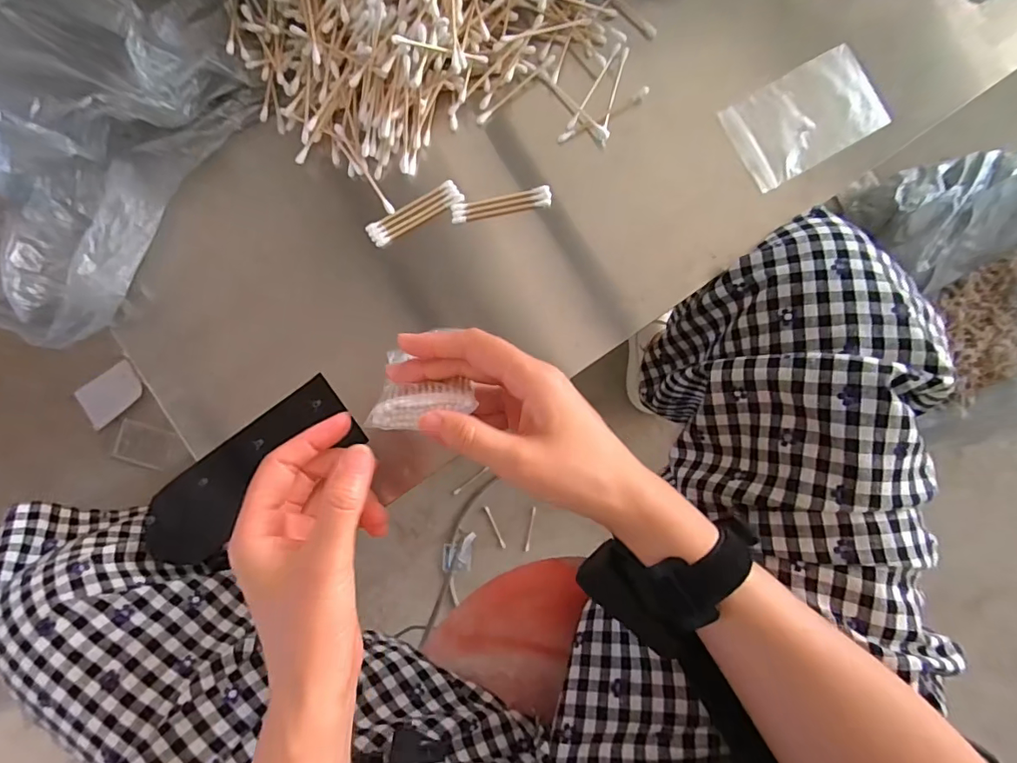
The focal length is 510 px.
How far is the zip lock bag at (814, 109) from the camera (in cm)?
36.0
